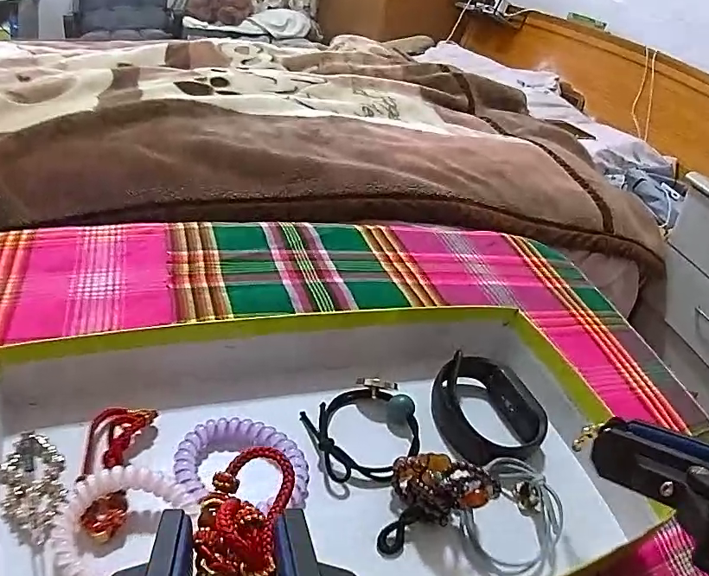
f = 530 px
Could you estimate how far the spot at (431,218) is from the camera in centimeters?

76.7 cm

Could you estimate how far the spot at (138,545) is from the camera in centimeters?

16.2 cm

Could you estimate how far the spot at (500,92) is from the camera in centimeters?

139.7 cm

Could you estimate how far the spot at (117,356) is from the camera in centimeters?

21.4 cm

